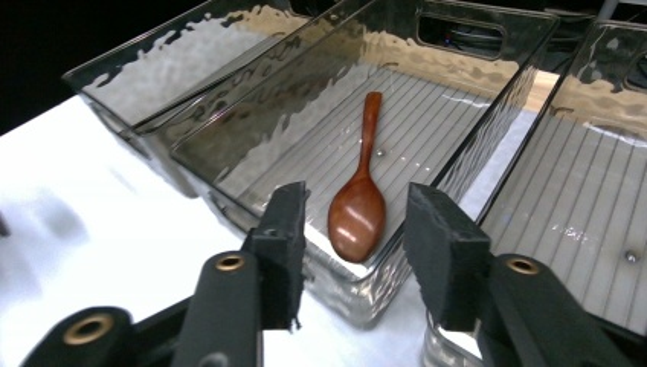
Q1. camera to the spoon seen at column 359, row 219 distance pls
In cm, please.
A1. 22.7 centimetres

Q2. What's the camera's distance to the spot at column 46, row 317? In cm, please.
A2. 23.4 centimetres

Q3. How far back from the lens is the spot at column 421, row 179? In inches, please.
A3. 10.2 inches

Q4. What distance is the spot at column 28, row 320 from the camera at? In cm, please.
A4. 23.5 centimetres

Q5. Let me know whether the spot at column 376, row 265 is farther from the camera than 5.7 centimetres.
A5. yes

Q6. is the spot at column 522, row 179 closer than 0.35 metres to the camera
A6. yes

